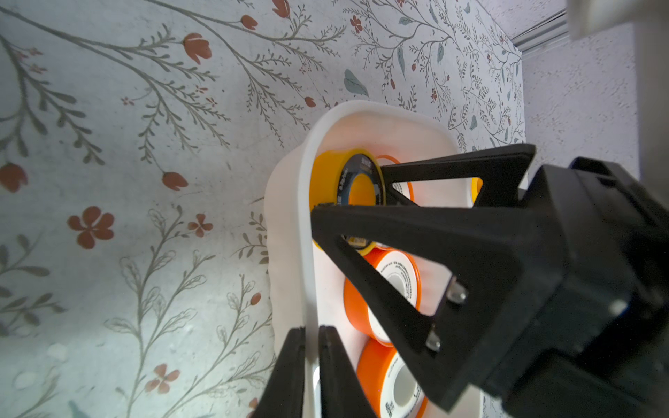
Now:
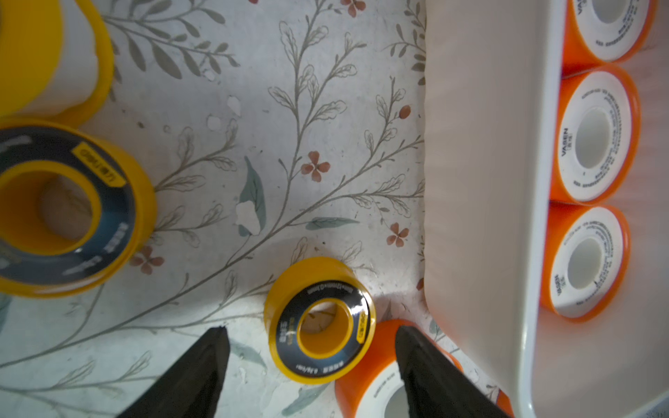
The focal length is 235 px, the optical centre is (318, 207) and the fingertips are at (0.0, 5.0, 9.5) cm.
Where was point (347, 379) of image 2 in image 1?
out of view
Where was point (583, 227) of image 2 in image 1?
[398, 360]
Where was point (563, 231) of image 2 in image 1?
[386, 365]
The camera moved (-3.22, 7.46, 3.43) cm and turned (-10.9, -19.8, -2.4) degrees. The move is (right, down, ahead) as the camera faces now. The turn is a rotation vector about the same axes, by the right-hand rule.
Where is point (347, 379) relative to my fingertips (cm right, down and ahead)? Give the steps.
In image 1: out of view, so can't triangulate
Depth by eye ≈ 12.5 cm
Right of the camera ≈ 1.6 cm
Down from the camera ≈ 8.6 cm
Offset = (right, down, depth) - fingertips = (1.6, 8.6, 12.5) - (0.0, 5.0, 9.5) = (1.6, 3.6, 3.0) cm
Between the fingers? no
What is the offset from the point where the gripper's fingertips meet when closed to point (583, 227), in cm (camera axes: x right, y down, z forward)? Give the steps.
In image 1: (398, 360)
Lens distortion: small, but non-square pixels can throw off triangulation
Depth by eye ≈ 14.0 cm
Right of the camera = (x - centre x) · depth / focal length = (583 - 318) · 14.0 / 235 = 15.8 cm
Down from the camera = (y - centre y) · depth / focal length = (227 - 207) · 14.0 / 235 = 1.2 cm
Offset = (right, down, depth) - fingertips = (15.8, 1.2, 14.0) - (0.0, 5.0, 9.5) = (15.8, -3.8, 4.5) cm
Between the fingers? no
